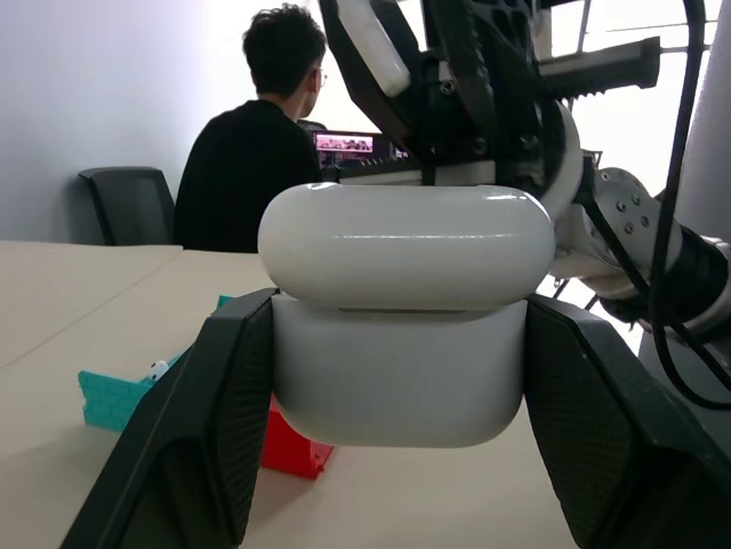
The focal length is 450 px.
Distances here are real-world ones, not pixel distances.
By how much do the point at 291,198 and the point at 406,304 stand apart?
0.092 feet

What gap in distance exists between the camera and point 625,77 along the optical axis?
5.39 inches

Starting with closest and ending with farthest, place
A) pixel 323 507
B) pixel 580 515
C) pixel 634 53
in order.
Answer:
pixel 580 515 → pixel 634 53 → pixel 323 507

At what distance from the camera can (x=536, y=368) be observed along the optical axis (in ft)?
0.282

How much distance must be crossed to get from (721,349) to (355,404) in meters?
0.276

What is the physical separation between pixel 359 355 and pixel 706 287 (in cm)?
24.9

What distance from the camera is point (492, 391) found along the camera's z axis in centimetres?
8.5

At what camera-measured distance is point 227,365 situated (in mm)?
67

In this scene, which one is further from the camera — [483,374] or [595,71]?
[595,71]

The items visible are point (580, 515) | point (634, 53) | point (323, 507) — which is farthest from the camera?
point (323, 507)

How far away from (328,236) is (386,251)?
0.010 metres

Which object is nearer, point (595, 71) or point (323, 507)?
point (595, 71)

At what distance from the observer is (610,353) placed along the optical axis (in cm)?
6.8

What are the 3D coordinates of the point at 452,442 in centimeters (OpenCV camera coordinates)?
(1.7, 3.1, 8.5)

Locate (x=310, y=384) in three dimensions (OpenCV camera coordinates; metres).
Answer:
(-0.010, 0.021, 0.086)

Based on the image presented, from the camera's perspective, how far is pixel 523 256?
7.6 cm

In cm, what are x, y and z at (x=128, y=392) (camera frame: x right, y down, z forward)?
(-13.9, 6.8, 26.5)

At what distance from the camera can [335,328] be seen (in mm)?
85

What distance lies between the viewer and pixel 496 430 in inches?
3.41

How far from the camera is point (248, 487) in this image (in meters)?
0.073

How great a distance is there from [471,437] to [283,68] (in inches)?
39.27

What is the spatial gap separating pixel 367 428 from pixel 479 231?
0.042 m
